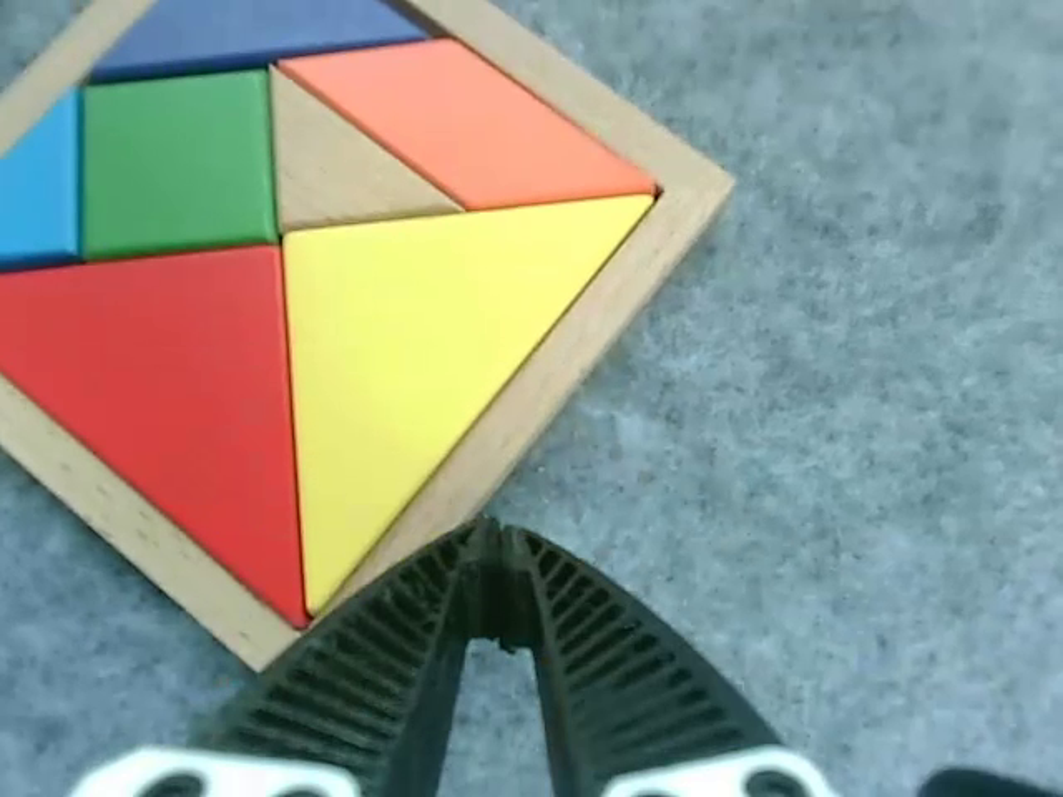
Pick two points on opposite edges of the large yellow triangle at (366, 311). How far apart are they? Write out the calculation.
True size ≈ 4.7 cm
Edge pixels: (284, 244), (483, 407)
Size in the image = √((483 − 284)² + (407 − 244)²) = 257 px
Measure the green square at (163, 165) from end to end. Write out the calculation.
True size ≈ 3.5 cm
Edge pixels: (83, 172), (272, 157)
Size in the image = √((272 − 83)² + (172 − 157)²) = 190 px
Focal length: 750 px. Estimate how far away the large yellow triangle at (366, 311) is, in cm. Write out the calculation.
Depth = focal length × true size ÷ size in the image = 750 × 4.7 ÷ 257 = 13.7 cm
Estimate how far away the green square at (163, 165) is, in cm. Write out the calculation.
Depth = focal length × true size ÷ size in the image = 750 × 3.5 ÷ 190 = 13.8 cm
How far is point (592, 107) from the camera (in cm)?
14.2
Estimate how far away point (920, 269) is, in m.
0.144
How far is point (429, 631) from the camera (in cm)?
9.8
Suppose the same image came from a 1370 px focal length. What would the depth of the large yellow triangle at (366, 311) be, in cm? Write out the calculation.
Depth = focal length × true size ÷ size in the image = 1370 × 4.7 ÷ 257 = 25.1 cm
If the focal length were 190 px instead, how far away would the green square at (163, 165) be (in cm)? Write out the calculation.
Depth = focal length × true size ÷ size in the image = 190 × 3.5 ÷ 190 = 3.5 cm
